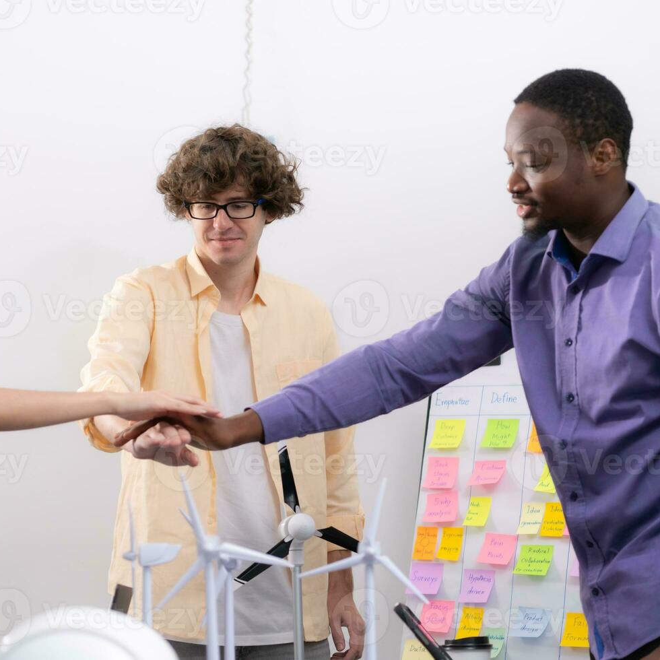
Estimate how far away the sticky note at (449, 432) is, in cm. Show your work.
Edge pixels: (428, 447), (465, 419)
Physical size ≈ 16.7 cm
Apparent size = sqrt((465 - 428)^2 + (447 - 419)^2) = 46 px
Focal length ≈ 940 px
Distance from the camera = focal length * physical size / apparent size = 940 * 16.7 / 46 = 341.3 cm
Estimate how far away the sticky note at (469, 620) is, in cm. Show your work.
Edge pixels: (468, 605), (468, 636)
Physical size ≈ 10.6 cm
Apparent size = 636 - 605 = 31 px
Distance from the camera = focal length * physical size / apparent size = 940 * 10.6 / 31 = 321.4 cm
